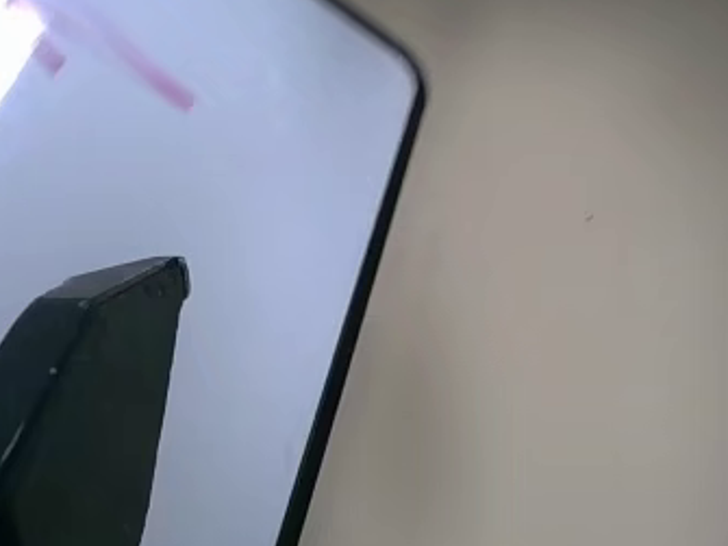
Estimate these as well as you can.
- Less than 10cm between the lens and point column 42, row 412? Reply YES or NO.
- YES
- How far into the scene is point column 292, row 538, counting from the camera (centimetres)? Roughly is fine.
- Along the camera's viewing axis, point column 292, row 538 is 17cm out.
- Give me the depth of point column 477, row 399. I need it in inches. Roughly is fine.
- The distance from the camera to point column 477, row 399 is 8in.
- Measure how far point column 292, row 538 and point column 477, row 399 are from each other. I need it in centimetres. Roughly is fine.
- Taking depth into account, point column 292, row 538 and point column 477, row 399 are 5cm apart.
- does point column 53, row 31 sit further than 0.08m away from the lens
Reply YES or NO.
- YES
